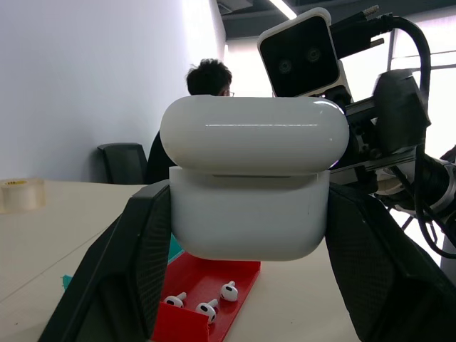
gripper opening for the case @ (249, 213): 50 mm
the red tray @ (214, 281)-the case @ (249, 213) closer to camera: The case
depth reading for the person @ (207, 78): 1067 mm
